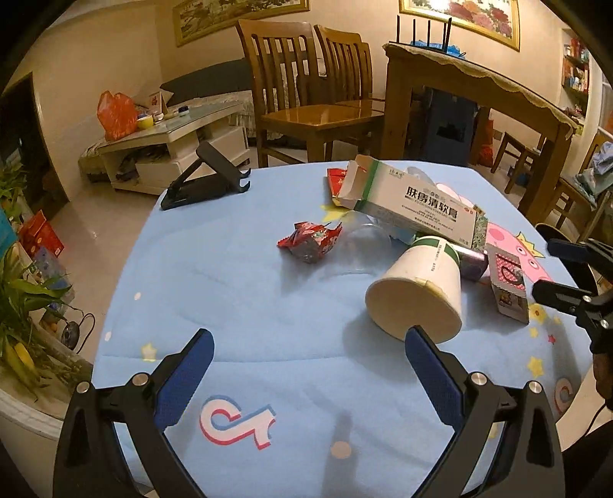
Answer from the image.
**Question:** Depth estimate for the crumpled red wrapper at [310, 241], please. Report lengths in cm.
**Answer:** 20.7 cm

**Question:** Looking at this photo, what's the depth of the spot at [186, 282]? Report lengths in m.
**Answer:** 0.213 m

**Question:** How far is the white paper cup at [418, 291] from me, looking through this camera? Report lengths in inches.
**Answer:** 5.3 in

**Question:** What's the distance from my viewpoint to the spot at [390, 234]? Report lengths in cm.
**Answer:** 23.5 cm

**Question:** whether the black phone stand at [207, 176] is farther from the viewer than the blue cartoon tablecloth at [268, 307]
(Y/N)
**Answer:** Y

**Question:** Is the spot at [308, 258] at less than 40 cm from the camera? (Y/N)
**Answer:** Y

